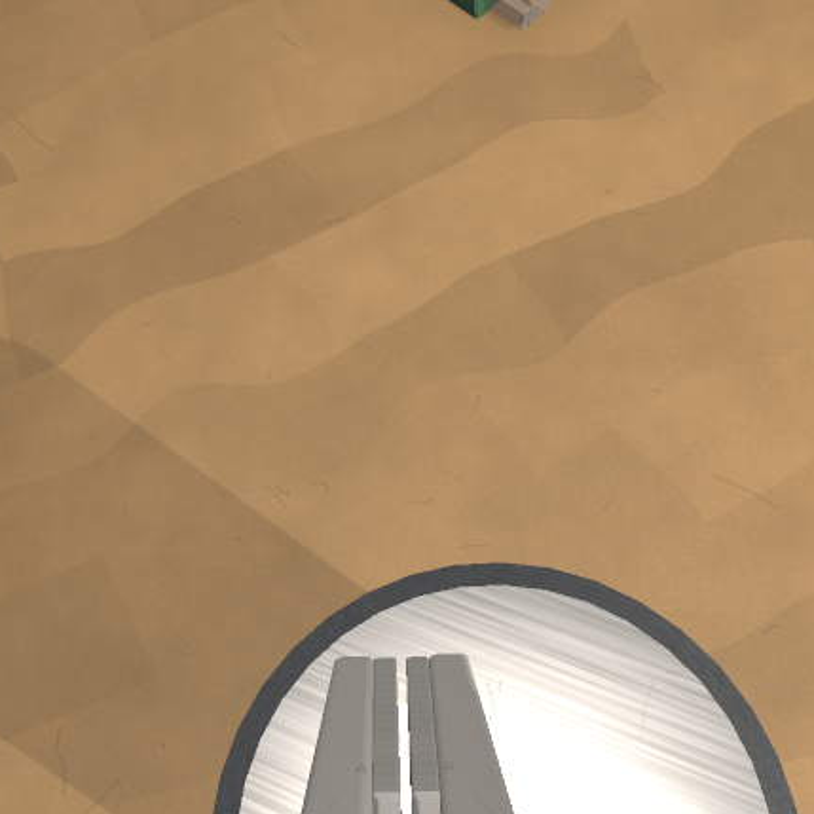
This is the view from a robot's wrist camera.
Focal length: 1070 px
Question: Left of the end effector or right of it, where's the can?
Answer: right

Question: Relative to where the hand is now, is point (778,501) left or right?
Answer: right

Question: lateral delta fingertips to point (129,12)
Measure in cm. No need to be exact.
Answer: left by 8

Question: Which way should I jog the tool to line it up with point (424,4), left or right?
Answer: right

